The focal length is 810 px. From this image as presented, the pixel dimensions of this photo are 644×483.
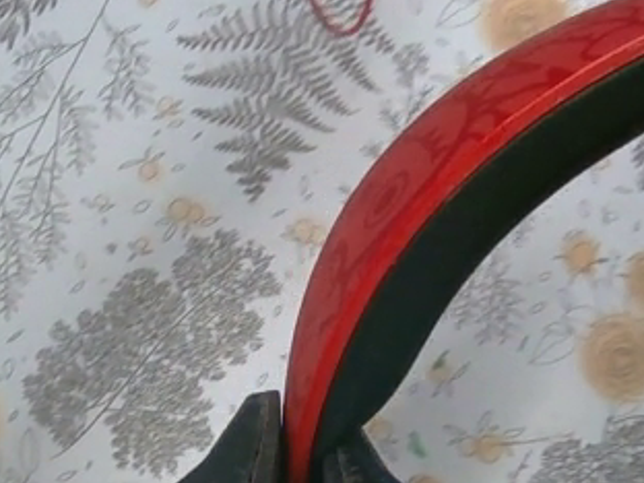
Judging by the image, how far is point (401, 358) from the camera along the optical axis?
0.398 ft

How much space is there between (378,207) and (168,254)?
277 millimetres

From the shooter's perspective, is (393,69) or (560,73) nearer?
(560,73)

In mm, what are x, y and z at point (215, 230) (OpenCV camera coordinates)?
(-51, -5, 388)

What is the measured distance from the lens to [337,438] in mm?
120

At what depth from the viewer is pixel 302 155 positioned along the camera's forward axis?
398 mm

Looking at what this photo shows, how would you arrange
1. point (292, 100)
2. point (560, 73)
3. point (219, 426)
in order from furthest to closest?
point (292, 100)
point (219, 426)
point (560, 73)

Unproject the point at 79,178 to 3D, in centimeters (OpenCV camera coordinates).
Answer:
(-11.6, -3.0, 39.0)

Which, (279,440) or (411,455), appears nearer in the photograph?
(279,440)

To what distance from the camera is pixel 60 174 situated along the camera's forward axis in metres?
0.390

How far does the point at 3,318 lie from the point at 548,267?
0.853 ft

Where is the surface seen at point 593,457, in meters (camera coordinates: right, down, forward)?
(0.128, 0.102, 0.376)

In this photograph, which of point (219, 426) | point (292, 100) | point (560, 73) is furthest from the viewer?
point (292, 100)

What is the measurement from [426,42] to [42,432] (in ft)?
0.865

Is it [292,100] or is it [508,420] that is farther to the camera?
[292,100]

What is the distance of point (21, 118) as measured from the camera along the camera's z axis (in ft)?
1.294

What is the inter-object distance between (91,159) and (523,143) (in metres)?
0.314

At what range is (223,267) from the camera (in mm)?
385

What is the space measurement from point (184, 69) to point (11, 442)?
7.71 inches

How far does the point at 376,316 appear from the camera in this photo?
0.115 metres

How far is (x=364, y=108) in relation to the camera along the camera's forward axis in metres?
0.404

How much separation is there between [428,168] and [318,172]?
28.3 cm

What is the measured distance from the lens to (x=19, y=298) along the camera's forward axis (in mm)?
377
